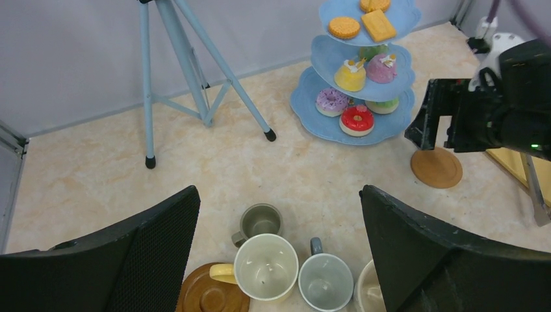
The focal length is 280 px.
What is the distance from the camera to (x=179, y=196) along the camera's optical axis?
124 mm

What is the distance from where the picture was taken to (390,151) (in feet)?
1.806

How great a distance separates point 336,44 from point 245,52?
0.784 feet

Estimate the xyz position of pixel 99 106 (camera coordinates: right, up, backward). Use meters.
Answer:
(-0.427, 0.118, -0.658)

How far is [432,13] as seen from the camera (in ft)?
2.520

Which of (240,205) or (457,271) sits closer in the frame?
(457,271)

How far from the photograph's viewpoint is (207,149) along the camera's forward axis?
1.903 feet

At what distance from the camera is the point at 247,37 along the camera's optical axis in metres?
0.659

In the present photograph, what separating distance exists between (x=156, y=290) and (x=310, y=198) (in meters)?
0.421

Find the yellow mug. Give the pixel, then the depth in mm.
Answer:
[264,266], 439 mm

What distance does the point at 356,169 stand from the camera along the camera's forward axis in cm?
53.2

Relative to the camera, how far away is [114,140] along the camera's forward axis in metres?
0.610

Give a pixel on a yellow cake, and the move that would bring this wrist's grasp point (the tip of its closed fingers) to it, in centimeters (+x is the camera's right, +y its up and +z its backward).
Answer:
[349,74], offset (12.0, 16.0, -33.4)

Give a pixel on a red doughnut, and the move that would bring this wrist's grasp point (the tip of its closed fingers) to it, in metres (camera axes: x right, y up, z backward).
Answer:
(357, 119), offset (0.156, 0.092, -0.417)

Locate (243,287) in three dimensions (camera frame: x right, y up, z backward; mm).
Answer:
(-45, -161, -342)

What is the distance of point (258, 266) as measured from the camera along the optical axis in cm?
43.5

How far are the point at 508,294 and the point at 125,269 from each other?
0.302 ft

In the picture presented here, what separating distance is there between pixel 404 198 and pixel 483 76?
0.757ft

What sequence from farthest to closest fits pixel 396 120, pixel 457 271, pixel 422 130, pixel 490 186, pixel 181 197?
1. pixel 396 120
2. pixel 490 186
3. pixel 422 130
4. pixel 181 197
5. pixel 457 271

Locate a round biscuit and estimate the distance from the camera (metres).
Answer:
(344,28), 0.428 metres

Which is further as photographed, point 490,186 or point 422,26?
point 422,26
